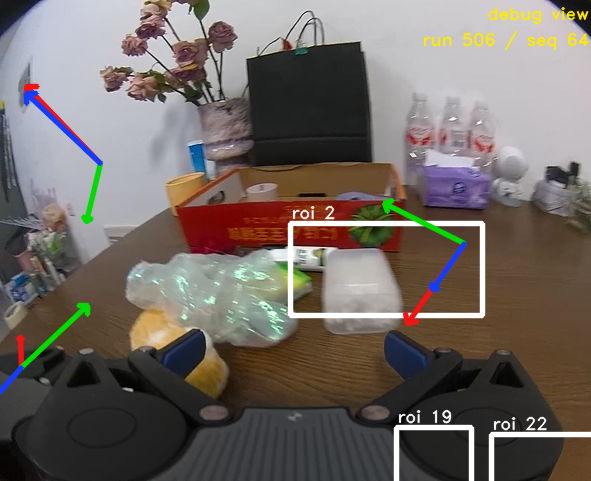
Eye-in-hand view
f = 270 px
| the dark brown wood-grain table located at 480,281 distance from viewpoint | 10.7 in |
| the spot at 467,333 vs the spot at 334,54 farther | The spot at 334,54 |
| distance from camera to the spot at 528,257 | 11.7 in |
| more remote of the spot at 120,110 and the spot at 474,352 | The spot at 120,110 |
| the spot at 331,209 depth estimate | 12.9 in |
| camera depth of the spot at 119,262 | 16.3 in |
